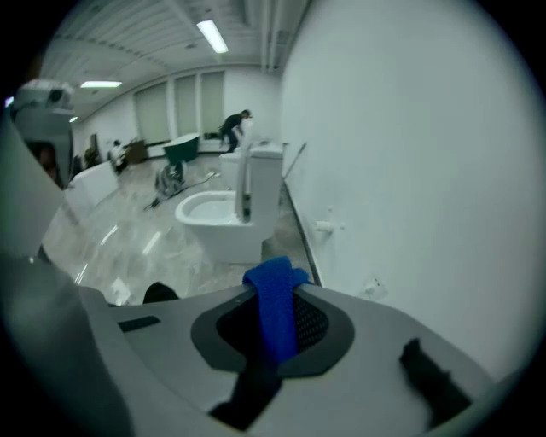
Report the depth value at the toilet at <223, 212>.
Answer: roughly 0.818 m
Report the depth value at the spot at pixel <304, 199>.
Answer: roughly 1.132 m
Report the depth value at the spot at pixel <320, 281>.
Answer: roughly 0.752 m
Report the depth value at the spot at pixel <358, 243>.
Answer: roughly 0.456 m
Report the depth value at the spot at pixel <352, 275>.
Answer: roughly 0.469 m
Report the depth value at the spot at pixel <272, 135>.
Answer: roughly 3.417 m
